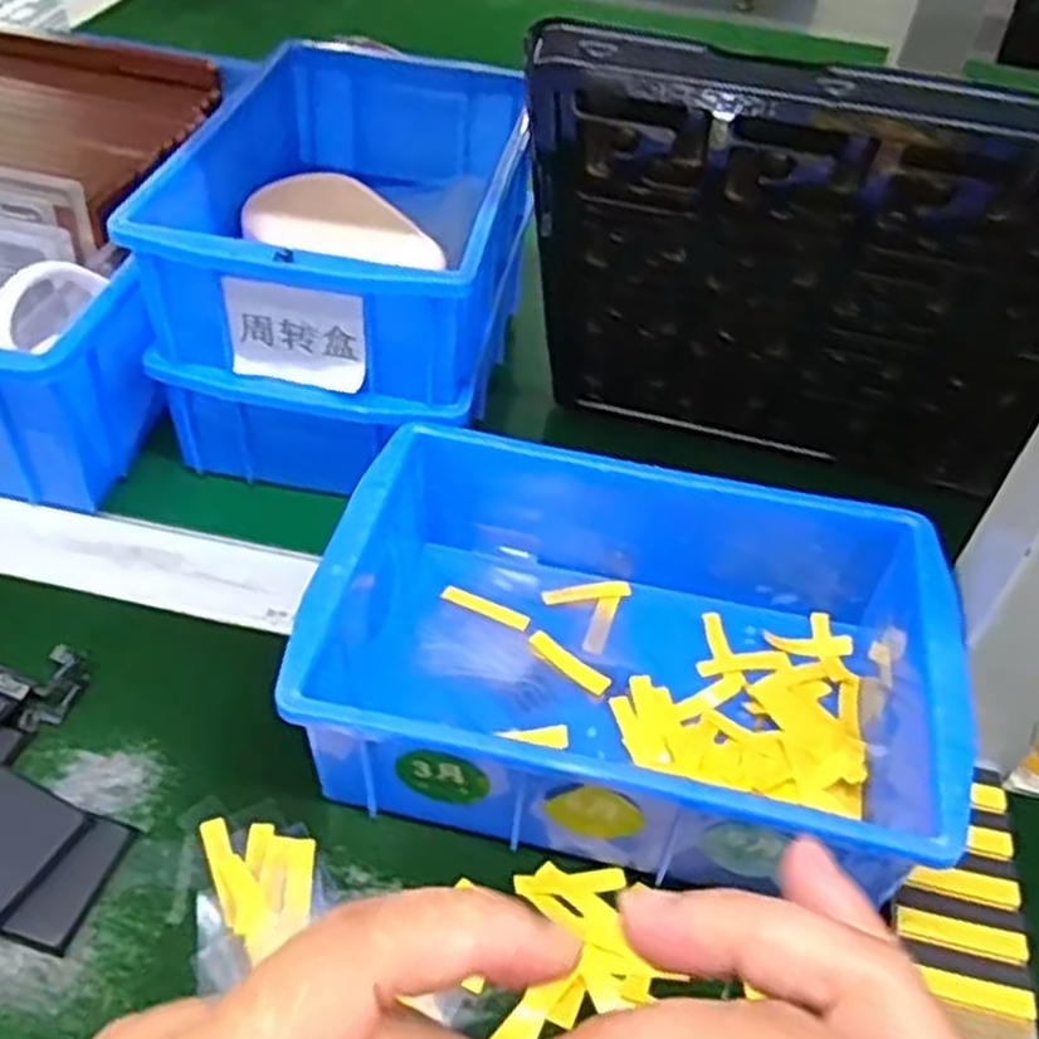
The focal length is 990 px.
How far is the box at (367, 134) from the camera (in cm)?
43.3
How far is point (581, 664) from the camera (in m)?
0.31
